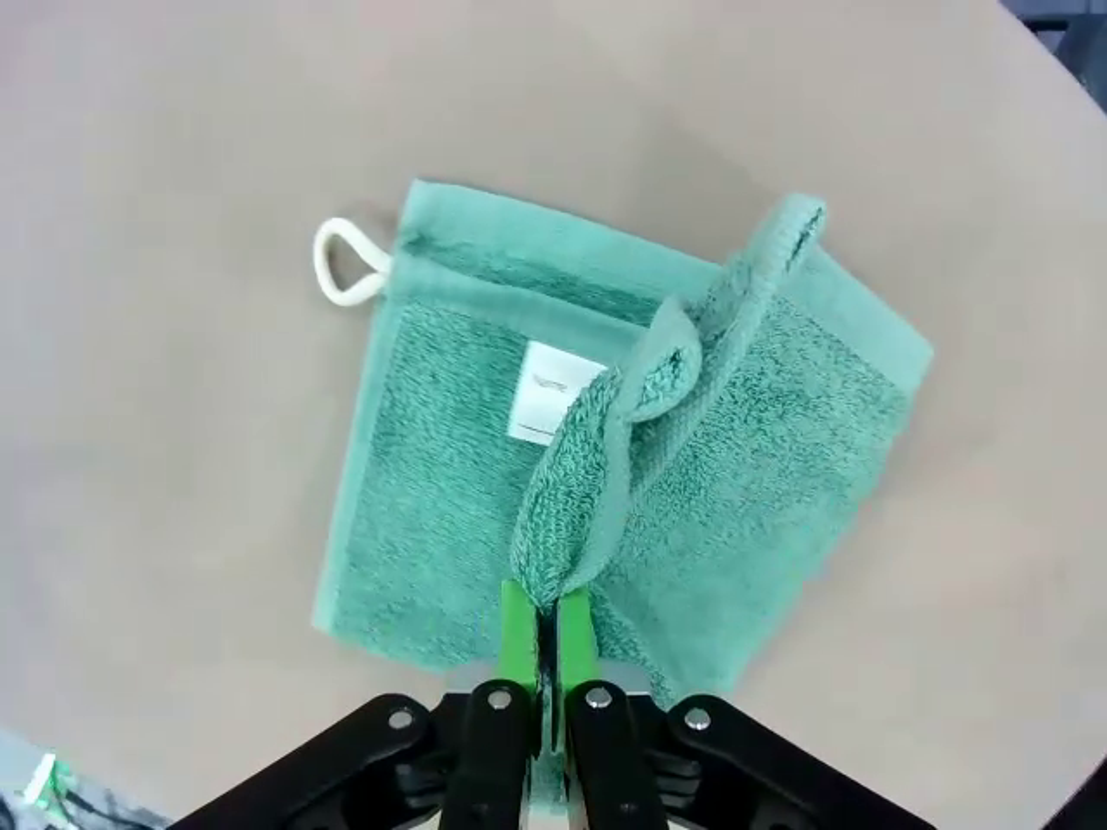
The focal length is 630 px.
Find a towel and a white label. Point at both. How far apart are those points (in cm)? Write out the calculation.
Towel: at (727, 469), depth ≈ 20.6 cm
White label: at (550, 389), depth ≈ 20.8 cm
Difference in the image plane ≈ 6.5 cm
Depth difference = 20.8 - 20.6 = 0.2 cm
Total distance = √(difference in the image plane² + depth difference²) = √(6.5² + 0.2²) = 6.5 cm
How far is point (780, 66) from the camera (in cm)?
18.0
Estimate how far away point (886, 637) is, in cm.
26.7
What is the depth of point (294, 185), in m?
0.187
